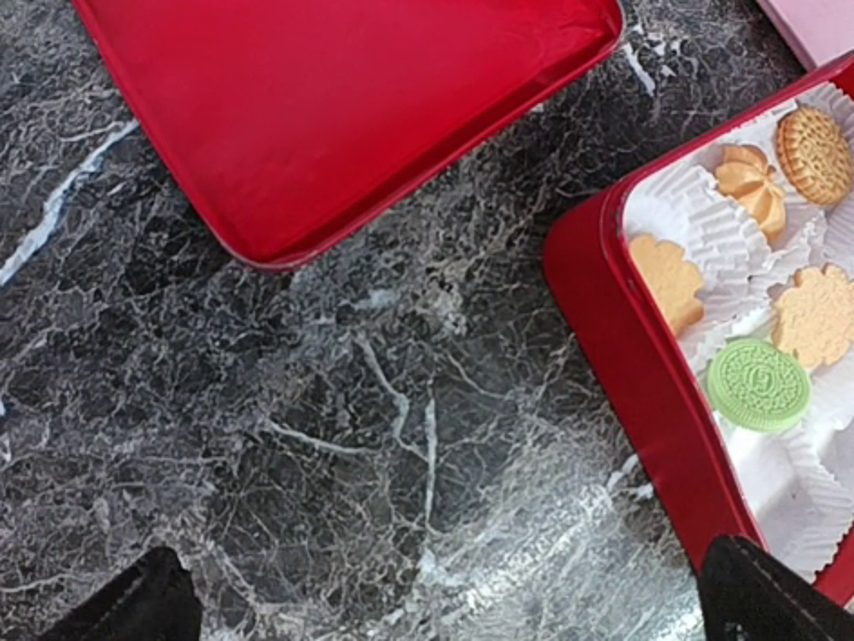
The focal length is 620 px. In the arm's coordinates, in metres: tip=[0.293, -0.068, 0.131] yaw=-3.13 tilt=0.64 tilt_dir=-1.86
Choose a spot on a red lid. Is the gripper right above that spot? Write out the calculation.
Red lid: pixel (321, 4)
Going straight down, the gripper lands at: (376, 474)
Offset right in the image ≈ -0.023 m
Offset up in the image ≈ 0.176 m
Image right, in the arm's axes = (cos(yaw), sin(yaw)) = (cos(-3.13), sin(-3.13)) = (-1.000, -0.012)
Image up, in the arm's axes = (-sin(yaw), cos(yaw)) = (0.012, -1.000)
Move = offset right × image right + offset up × image up = -0.023 × (-1.000, -0.012) + 0.176 × (0.012, -1.000) = (0.025, -0.176) m
Goal = tip + move = (0.293, -0.068) + (0.025, -0.176) = (0.318, -0.244) m
Distance to move = √(0.025² + (-0.176)²) = 0.178 m
Lined up (within 0.02 m)? 0.178 ≥ 0.02, so no
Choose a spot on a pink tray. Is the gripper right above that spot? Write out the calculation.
Pink tray: pixel (816, 8)
Going straight down, the gripper lands at: (376, 474)
Offset right in the image ≈ 0.241 m
Offset up in the image ≈ 0.221 m
Image right, in the arm's axes = (cos(yaw), sin(yaw)) = (cos(-3.13), sin(-3.13)) = (-1.000, -0.012)
Image up, in the arm's axes = (-sin(yaw), cos(yaw)) = (0.012, -1.000)
Move = offset right × image right + offset up × image up = 0.241 × (-1.000, -0.012) + 0.221 × (0.012, -1.000) = (-0.238, -0.224) m
Goal = tip + move = (0.293, -0.068) + (-0.238, -0.224) = (0.055, -0.292) m
Distance to move = √((-0.238)² + (-0.224)²) = 0.327 m
Lined up (within 0.02 m)? 0.327 ≥ 0.02, so no
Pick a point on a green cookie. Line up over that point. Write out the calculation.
Green cookie: pixel (755, 384)
Going straight down, the gripper lands at: (376, 474)
Offset right in the image ≈ 0.144 m
Offset up in the image ≈ 0.025 m
Image right, in the arm's axes = (cos(yaw), sin(yaw)) = (cos(-3.13), sin(-3.13)) = (-1.000, -0.012)
Image up, in the arm's axes = (-sin(yaw), cos(yaw)) = (0.012, -1.000)
Move = offset right × image right + offset up × image up = 0.144 × (-1.000, -0.012) + 0.025 × (0.012, -1.000) = (-0.144, -0.027) m
Goal = tip + move = (0.293, -0.068) + (-0.144, -0.027) = (0.149, -0.095) m
Distance to move = √((-0.144)² + (-0.027)²) = 0.147 m
Lined up to begin with (within 0.02 m)? 0.147 ≥ 0.02, so no
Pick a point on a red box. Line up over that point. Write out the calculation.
Red box: pixel (630, 348)
Going straight down, the gripper lands at: (376, 474)
Offset right in the image ≈ 0.077 m
Offset up in the image ≈ 0.041 m
Image right, in the arm's axes = (cos(yaw), sin(yaw)) = (cos(-3.13), sin(-3.13)) = (-1.000, -0.012)
Image up, in the arm's axes = (-sin(yaw), cos(yaw)) = (0.012, -1.000)
Move = offset right × image right + offset up × image up = 0.077 × (-1.000, -0.012) + 0.041 × (0.012, -1.000) = (-0.077, -0.042) m
Goal = tip + move = (0.293, -0.068) + (-0.077, -0.042) = (0.216, -0.110) m
Distance to move = √((-0.077)² + (-0.042)²) = 0.088 m
Lined up to begin with (within 0.02 m)? 0.088 ≥ 0.02, so no
